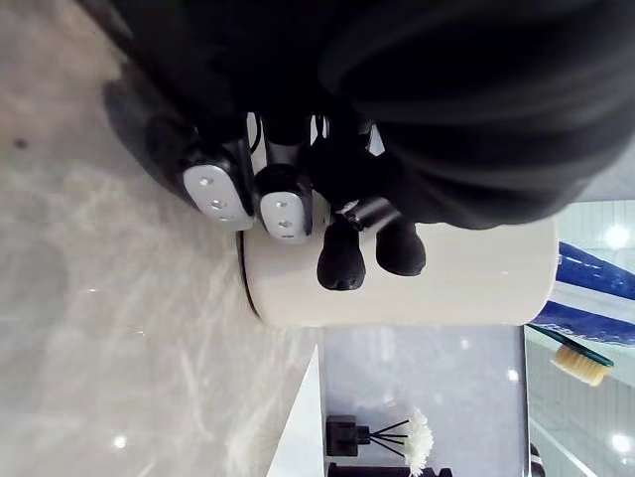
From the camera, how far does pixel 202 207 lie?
84 millimetres

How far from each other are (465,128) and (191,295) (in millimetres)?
75

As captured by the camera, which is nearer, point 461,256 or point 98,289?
point 98,289

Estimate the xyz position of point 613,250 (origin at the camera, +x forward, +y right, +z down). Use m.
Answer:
(0.443, 0.434, 0.002)

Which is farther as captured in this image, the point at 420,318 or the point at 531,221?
the point at 420,318

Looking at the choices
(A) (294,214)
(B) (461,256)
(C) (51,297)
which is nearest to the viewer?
(C) (51,297)

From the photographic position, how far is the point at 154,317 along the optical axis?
0.201ft

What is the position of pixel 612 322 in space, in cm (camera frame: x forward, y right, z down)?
(13.6, 13.3, 3.4)

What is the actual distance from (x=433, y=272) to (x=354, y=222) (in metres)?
0.057

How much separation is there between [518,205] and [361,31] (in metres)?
0.039

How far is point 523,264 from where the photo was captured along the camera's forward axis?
0.418 feet

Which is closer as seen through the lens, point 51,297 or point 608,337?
point 51,297

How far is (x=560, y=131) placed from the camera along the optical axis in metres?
0.042

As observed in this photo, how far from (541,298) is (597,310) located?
0.024m

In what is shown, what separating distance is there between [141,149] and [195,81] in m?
0.018

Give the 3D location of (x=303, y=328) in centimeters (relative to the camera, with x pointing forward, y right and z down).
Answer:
(29.5, -2.4, 7.9)

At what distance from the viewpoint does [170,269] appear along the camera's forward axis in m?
0.068

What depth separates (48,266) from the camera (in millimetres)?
40

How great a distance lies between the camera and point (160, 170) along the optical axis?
71 millimetres

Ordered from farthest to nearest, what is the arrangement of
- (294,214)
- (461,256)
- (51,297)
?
(461,256), (294,214), (51,297)

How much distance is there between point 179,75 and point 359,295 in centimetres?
10.1

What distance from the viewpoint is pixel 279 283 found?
0.420ft

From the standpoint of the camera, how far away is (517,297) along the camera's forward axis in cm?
13.4
